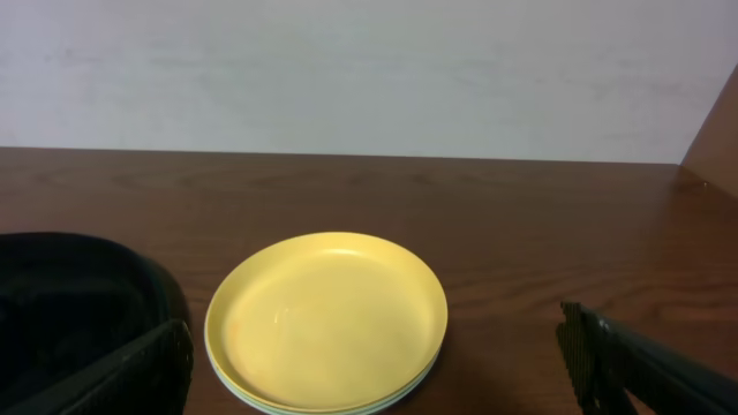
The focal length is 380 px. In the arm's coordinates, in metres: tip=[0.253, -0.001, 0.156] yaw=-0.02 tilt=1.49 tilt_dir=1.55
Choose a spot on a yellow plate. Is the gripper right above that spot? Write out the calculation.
Yellow plate: pixel (326, 318)
Where the gripper would land: below the picture
Gap right in the picture ≈ -0.027 m
Gap up in the picture ≈ 0.158 m
Picture right, in the arm's axes = (cos(yaw), sin(yaw)) = (cos(-0.02), sin(-0.02)) = (1.000, -0.020)
Picture up, in the arm's axes = (-sin(yaw), cos(yaw)) = (0.020, 1.000)
Move = gap right · picture right + gap up · picture up = -0.027 · (1.000, -0.020) + 0.158 · (0.020, 1.000) = (-0.024, 0.159) m
Target = tip + move = (0.253, -0.001) + (-0.024, 0.159) = (0.229, 0.158) m
Length of the move = √((-0.024)² + 0.159²) = 0.161 m
Lined up (within 0.02 m)? 0.161 ≥ 0.02, so no
